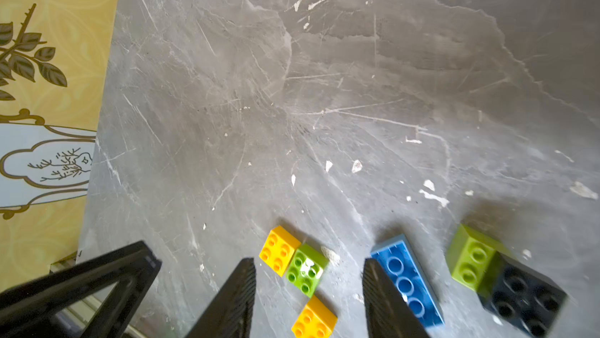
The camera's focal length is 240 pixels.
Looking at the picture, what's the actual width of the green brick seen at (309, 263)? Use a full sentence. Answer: Side to side, the width of the green brick seen at (309, 263) is about 31 millimeters.
